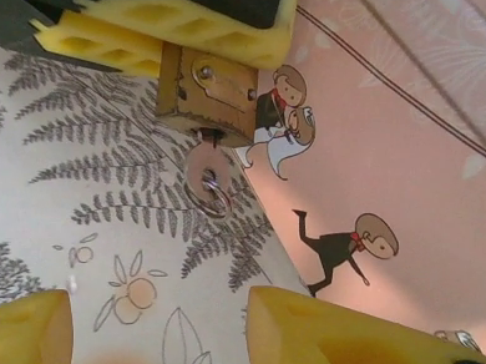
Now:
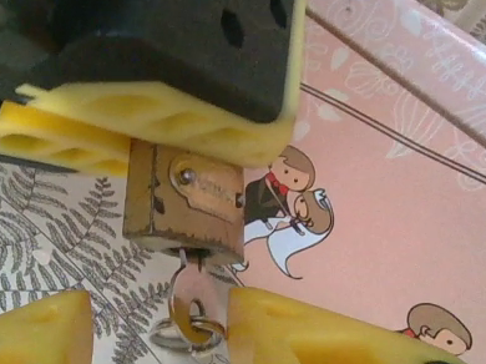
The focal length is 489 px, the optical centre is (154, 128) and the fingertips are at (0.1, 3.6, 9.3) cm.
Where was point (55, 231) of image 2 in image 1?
[179, 156]
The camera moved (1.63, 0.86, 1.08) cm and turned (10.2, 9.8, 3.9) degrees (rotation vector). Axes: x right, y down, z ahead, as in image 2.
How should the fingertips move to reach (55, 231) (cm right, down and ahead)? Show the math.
In image 1: (179, 156)
Lens distortion: small
Without the rotation = (179, 156) rotated by (-10.2, -9.8, -3.9) degrees = (99, 247)
Shift in x = 99 - 55 = 44 px
Pixels from centre = 99 - 154 = -55 px
Depth = (focal length * move right - pixels from centre * move ahead) / shift = (489 * 1.63 - (-55) * 1.08) / 44 = (797.07 - (-59.4)) / 44 = 856.47 / 44 = 19.5 cm
Right of the camera = (x - centre x) * depth / focal length = (55 - 154) * 19.5 / 489 = -3.9 cm
Down from the camera = (y - centre y) * depth / focal length = (231 - 128) * 19.5 / 489 = 4.1 cm
From the fingertips = (right, down, depth) - fingertips = (-3.9, 4.1, 19.5) - (0.1, 3.6, 9.3) = (-4.0, 0.5, 10.2) cm
Between the fingers? no
